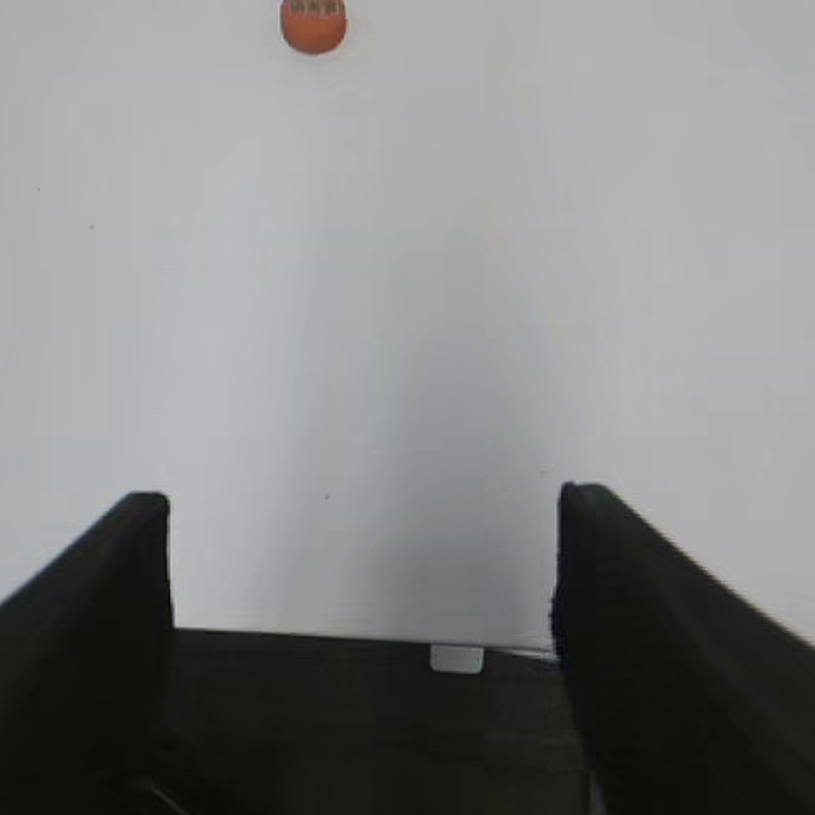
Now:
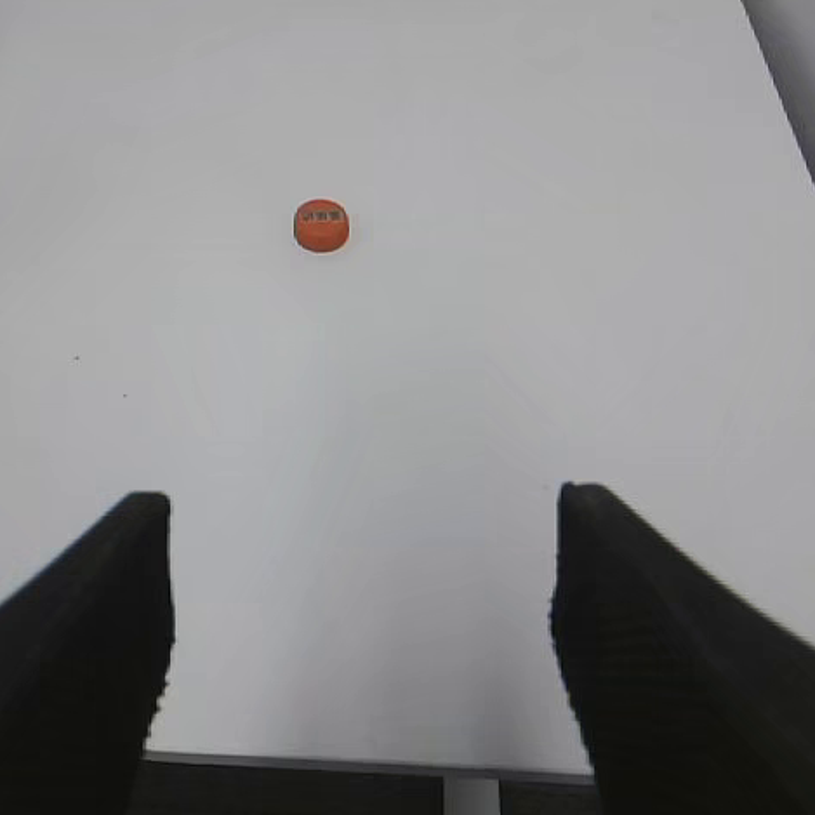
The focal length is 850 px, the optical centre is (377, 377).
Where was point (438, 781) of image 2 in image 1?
[427, 645]
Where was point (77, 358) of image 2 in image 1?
[37, 191]
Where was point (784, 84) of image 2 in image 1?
out of view
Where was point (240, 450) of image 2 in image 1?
[226, 305]
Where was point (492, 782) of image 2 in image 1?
[484, 647]
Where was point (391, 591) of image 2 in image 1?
[389, 463]
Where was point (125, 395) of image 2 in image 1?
[95, 238]
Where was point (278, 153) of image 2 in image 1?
out of view
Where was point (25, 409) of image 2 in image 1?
out of view
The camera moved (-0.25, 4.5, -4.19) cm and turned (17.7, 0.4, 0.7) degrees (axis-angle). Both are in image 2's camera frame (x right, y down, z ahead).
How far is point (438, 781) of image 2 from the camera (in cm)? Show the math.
Match in image 1: (427, 645)
Lens distortion: small
Corrected for the turn = (427, 645) rotated by (-17.7, -0.4, -0.7) degrees = (434, 976)
Shift in y = 976 - 781 = 195 px
Pixels from centre = 976 - 377 = 599 px
Depth = (focal length * move down - pixels from centre * move ahead) / shift = (850 * 4.5 - 599 * (-4.19)) / 195 = (3825 - (-2509.81)) / 195 = 6334.81 / 195 = 32.5 cm
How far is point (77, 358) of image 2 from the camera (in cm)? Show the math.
Match in image 1: (37, 191)
Lens distortion: small
Corrected for the turn = (37, 191) rotated by (-17.7, -0.4, -0.7) degrees = (36, 461)
Shift in y = 461 - 358 = 103 px
Pixels from centre = 461 - 377 = 84 px
Depth = (focal length * move down - pixels from centre * move ahead) / shift = (850 * 4.5 - 84 * (-4.19)) / 103 = (3825 - (-351.96)) / 103 = 4176.96 / 103 = 40.6 cm
